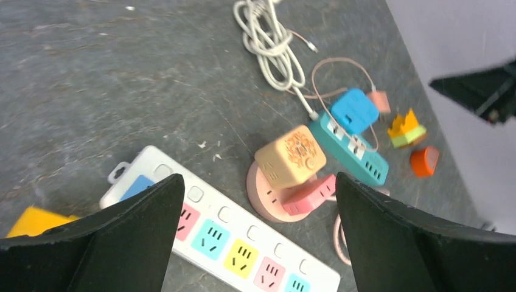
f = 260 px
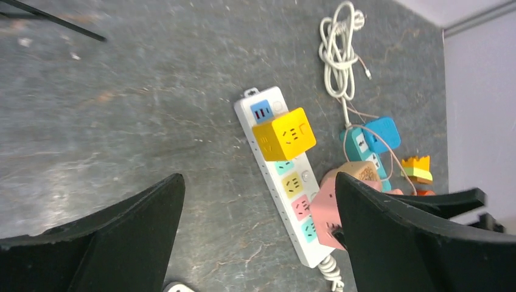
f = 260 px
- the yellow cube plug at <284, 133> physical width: 8 cm
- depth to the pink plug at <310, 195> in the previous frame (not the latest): 29 cm
